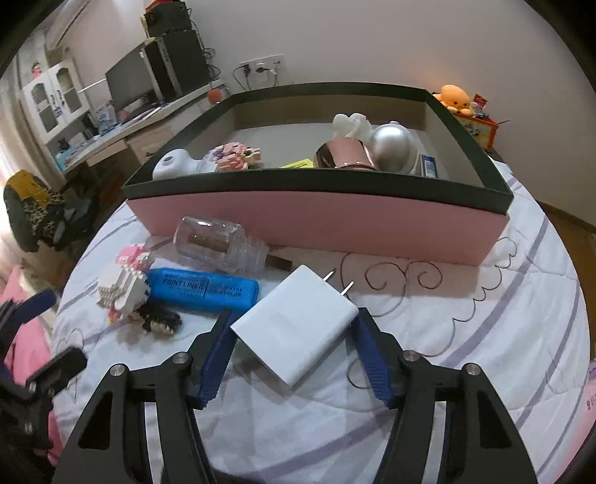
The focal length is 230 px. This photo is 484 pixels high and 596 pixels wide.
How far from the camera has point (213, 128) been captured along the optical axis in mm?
256

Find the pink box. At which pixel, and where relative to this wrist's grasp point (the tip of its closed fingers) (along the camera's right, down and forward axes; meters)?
(317, 223), offset (0.012, -0.054, 0.002)

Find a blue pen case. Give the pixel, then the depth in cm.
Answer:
(201,289), 13.2 cm

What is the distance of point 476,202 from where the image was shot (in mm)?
87

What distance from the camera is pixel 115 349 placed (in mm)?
121

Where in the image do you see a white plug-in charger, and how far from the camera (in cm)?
(298,320), 9.9 cm

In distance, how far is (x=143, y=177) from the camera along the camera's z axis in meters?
0.170

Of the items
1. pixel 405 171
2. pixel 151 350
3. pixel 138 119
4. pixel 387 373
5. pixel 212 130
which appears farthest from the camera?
pixel 138 119

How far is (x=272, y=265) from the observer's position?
144mm

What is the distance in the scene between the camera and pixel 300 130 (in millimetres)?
266

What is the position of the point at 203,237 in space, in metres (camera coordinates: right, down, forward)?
(-0.057, -0.011, 0.138)

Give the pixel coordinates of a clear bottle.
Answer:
[220, 246]

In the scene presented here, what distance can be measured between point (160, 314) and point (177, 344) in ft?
0.074

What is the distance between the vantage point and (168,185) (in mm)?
136

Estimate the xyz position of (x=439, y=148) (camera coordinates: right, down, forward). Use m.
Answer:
(0.151, -0.110, 0.185)

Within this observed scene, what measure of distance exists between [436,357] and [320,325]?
65mm

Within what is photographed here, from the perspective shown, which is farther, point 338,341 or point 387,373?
point 338,341

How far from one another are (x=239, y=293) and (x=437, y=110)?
263 mm

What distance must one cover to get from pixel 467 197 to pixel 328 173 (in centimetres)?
7.2

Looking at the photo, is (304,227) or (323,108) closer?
(304,227)

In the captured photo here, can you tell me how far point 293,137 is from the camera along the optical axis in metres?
0.255
